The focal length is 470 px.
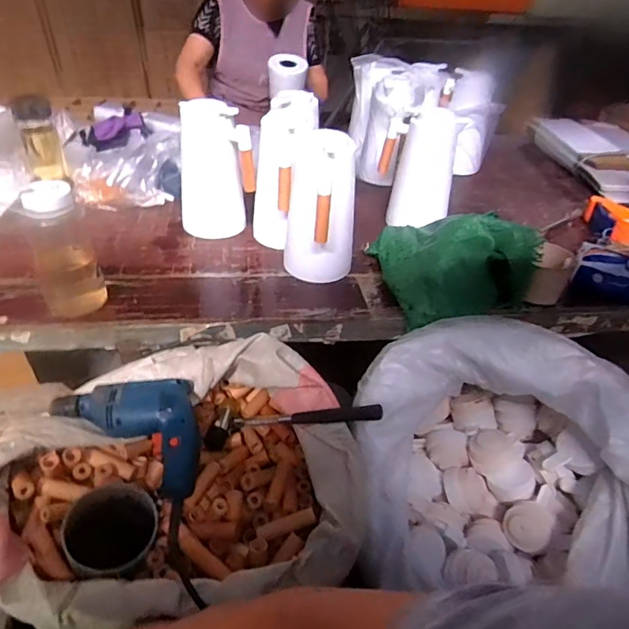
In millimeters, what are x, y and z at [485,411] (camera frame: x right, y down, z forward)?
(314, 178, 871)

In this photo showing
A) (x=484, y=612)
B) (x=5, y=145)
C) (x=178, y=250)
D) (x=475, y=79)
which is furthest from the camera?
(x=475, y=79)

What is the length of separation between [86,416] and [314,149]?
0.548 m

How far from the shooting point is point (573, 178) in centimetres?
162.8

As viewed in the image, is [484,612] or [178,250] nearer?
[484,612]

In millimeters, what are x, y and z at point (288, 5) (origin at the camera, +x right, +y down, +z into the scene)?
(-91, -1085, 1660)

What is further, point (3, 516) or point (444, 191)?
point (444, 191)

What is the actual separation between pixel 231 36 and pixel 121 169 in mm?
950

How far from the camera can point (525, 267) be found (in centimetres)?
83.0

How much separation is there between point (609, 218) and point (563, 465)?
75.9 cm

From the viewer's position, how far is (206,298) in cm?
83.2

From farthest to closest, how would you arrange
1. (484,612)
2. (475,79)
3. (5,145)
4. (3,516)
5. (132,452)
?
(475,79)
(5,145)
(132,452)
(3,516)
(484,612)

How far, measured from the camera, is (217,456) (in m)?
0.708

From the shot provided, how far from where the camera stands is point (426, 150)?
102.3 cm

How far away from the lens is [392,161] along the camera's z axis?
1083mm

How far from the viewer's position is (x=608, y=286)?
0.970 meters

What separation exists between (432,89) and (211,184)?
0.762 m

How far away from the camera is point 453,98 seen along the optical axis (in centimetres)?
144.9

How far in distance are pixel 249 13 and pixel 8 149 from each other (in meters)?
0.947

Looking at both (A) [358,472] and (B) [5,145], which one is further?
(B) [5,145]

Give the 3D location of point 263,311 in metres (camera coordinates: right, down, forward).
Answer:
(-0.087, -0.005, 0.815)

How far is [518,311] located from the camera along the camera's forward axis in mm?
872

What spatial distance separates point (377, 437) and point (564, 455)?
34.2cm
